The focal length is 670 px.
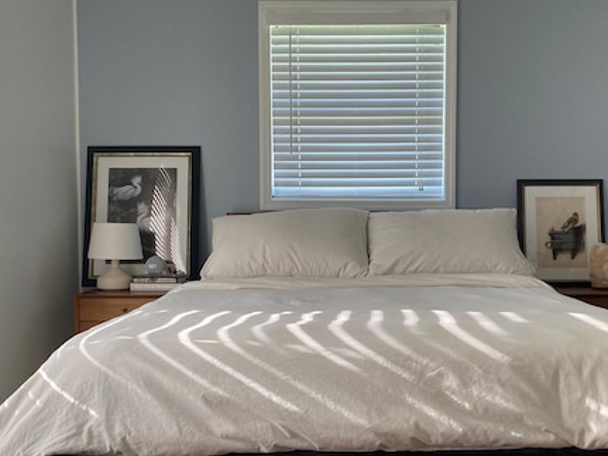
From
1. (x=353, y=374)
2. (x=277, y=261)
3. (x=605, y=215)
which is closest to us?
(x=353, y=374)

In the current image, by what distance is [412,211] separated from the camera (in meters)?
3.81

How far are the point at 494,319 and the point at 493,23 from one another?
8.31 feet

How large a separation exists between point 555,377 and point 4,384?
2655 millimetres

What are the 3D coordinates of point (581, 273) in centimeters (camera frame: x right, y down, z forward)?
(159, 26, 372)

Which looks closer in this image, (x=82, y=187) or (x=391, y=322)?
(x=391, y=322)

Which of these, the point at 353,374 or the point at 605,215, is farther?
the point at 605,215

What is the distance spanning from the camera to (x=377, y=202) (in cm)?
392

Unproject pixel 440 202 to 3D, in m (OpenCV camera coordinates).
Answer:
(0.80, -0.15, 3.88)

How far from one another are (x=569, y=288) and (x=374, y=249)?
3.55 feet

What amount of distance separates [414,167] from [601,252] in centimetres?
116

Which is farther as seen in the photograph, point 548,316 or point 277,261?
point 277,261

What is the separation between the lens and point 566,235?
3.76 m

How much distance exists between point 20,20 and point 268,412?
2.69 metres

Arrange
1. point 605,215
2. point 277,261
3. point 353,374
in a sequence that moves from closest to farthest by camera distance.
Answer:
point 353,374 → point 277,261 → point 605,215

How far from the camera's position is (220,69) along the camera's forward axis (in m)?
3.98

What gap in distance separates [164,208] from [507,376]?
2768mm

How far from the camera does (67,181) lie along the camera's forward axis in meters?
3.96

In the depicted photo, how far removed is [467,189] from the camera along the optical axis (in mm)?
3877

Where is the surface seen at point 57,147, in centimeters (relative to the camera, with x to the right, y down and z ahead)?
(-135, -44, 384)

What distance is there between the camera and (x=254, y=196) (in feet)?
13.1

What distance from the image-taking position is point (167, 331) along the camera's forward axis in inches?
72.2

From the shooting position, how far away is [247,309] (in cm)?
216
